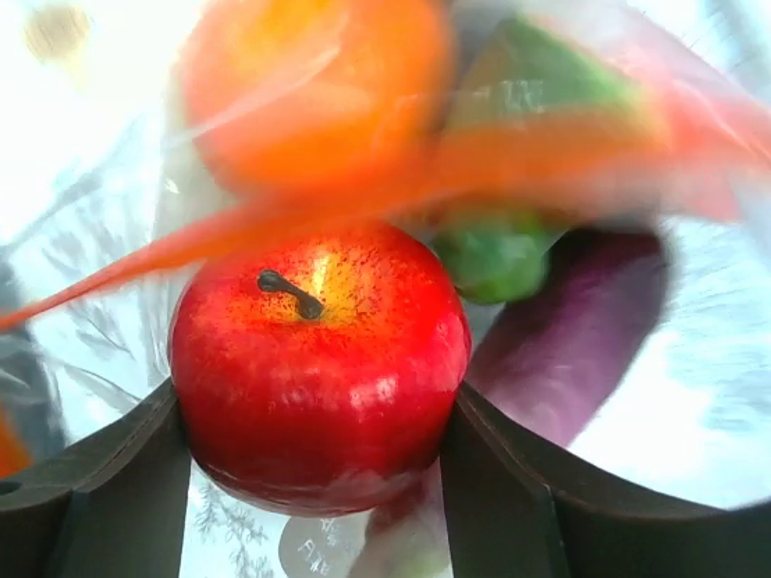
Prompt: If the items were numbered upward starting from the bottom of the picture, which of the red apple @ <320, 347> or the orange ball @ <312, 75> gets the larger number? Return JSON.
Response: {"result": "the orange ball"}

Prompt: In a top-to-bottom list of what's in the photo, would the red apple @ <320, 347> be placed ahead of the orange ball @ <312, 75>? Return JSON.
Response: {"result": "no"}

